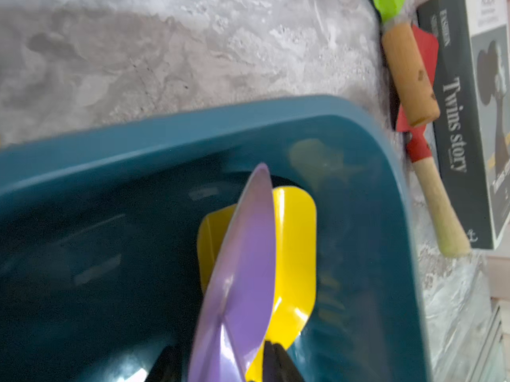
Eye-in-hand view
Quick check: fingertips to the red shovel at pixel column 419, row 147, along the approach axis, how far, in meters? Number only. 0.193
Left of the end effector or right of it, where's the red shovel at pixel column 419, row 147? right
